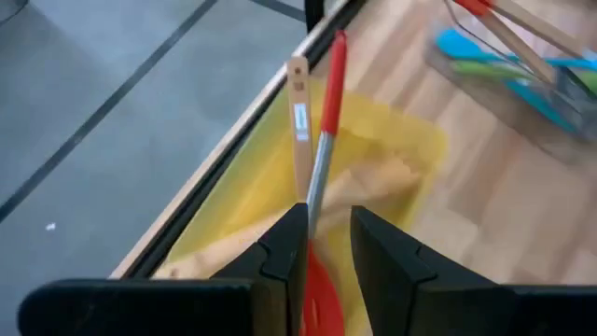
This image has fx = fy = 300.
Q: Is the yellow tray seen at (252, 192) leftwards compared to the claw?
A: Yes
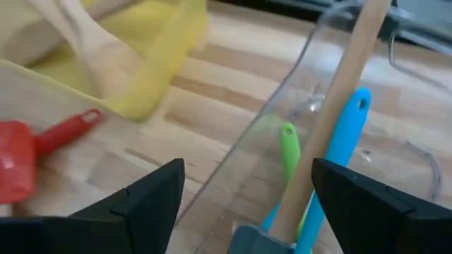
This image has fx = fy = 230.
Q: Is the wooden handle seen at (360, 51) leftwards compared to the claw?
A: No
